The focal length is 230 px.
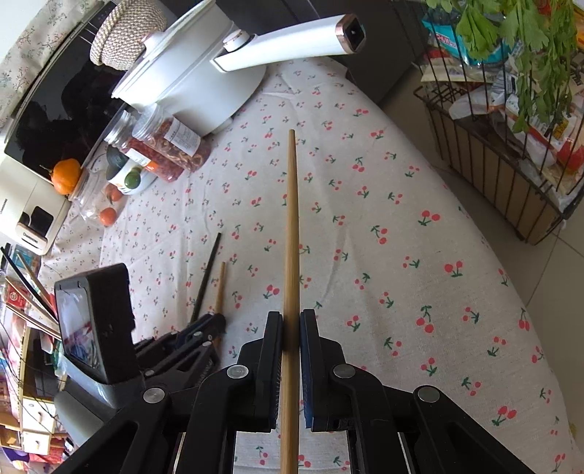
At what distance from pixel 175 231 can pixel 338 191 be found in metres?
0.251

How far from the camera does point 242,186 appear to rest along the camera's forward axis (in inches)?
12.80

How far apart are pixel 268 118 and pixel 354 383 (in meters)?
0.362

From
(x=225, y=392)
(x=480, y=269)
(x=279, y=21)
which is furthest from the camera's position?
(x=279, y=21)

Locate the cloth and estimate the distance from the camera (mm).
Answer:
[319, 243], 238 mm

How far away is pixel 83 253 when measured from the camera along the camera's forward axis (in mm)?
640

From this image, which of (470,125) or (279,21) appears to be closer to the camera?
(470,125)

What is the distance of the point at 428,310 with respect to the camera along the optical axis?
16.5 cm

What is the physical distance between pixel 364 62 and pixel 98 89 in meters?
0.653

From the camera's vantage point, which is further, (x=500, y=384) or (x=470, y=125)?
(x=470, y=125)

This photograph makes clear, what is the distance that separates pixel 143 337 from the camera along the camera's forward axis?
32.9 centimetres

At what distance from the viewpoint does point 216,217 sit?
0.331 metres

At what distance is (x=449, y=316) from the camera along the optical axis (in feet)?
0.510

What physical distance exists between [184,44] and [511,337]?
46.0cm

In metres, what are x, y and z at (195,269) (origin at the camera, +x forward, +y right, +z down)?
(0.316, -0.121, 0.030)

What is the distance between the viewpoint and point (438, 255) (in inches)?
6.90

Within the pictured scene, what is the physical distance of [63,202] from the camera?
1.900ft

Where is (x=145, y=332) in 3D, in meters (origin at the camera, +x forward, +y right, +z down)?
(0.331, -0.212, 0.124)
